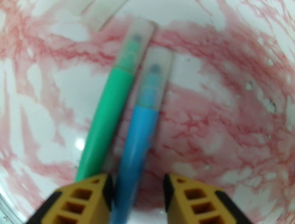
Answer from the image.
Vertical offset of the blue pen at (138,140) w.r.t. gripper axis, end-effector frame. -> 3.2 centimeters up
Vertical offset of the green pen at (107,121) w.r.t. gripper axis, end-effector frame. -> 3.8 centimeters up
Which way is the green pen at (107,121) from the gripper, left or right? -> left
Given the gripper's current pointing direction, how far ahead of the fingertips is the blue pen at (138,140)? -> about 0.6 centimeters
